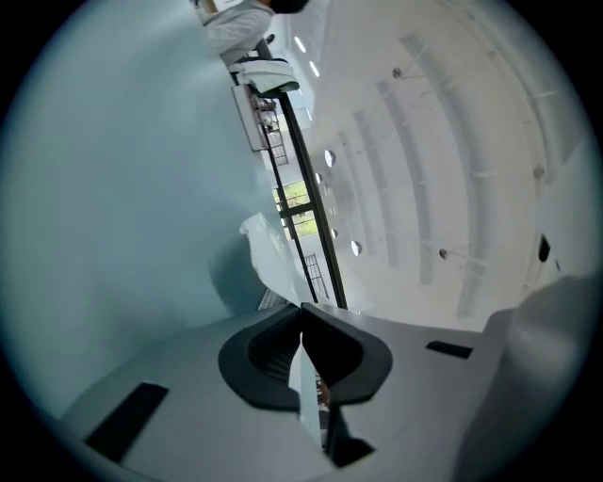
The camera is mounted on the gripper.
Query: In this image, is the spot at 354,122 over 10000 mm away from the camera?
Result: no
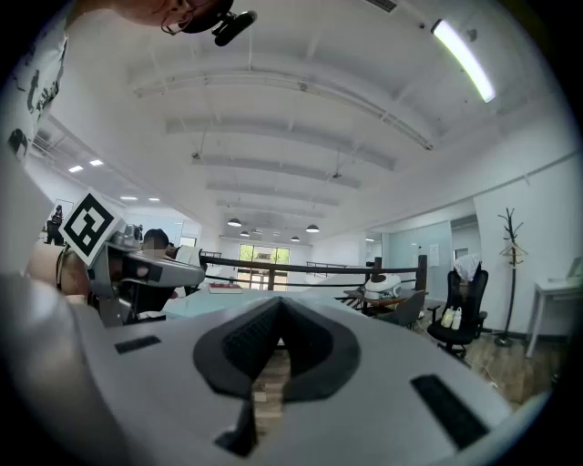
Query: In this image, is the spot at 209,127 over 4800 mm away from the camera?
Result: no
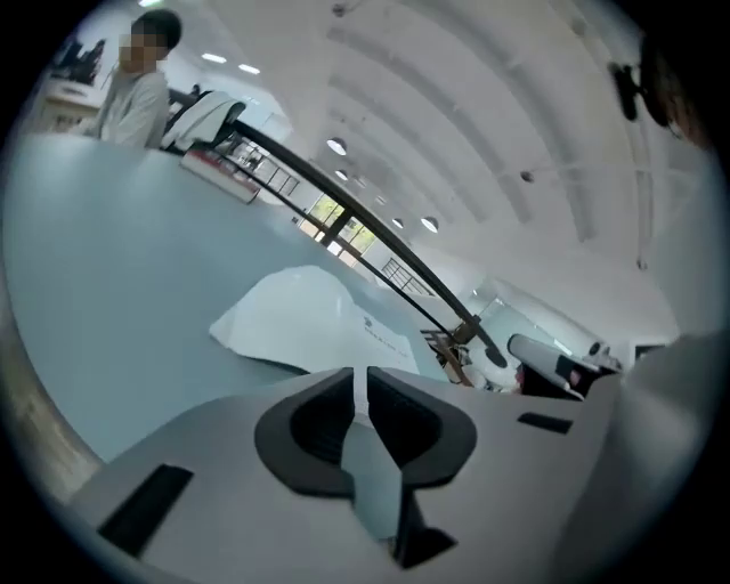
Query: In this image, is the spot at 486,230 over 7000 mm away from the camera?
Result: no
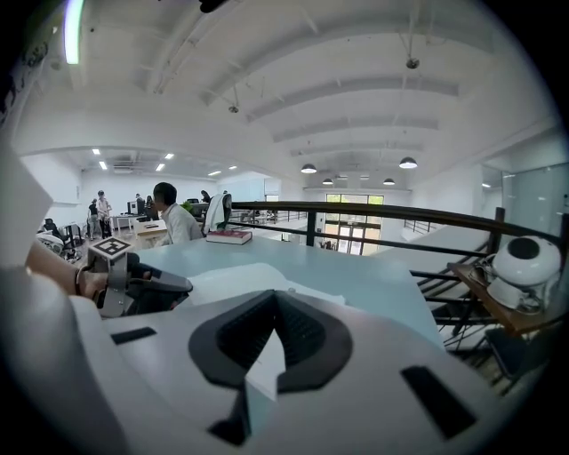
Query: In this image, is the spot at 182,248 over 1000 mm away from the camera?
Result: no
